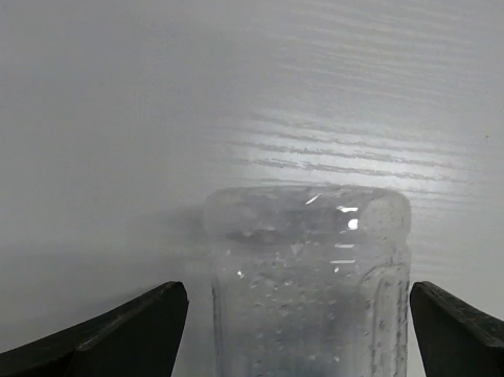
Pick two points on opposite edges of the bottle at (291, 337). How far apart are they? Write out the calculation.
Real size ≈ 7.6 cm
Edge pixels: (214, 337), (407, 337)
Size in pixels = 407 - 214 = 193 px
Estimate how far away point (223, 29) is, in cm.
15.4
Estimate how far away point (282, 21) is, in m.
0.16
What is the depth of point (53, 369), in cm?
7.5
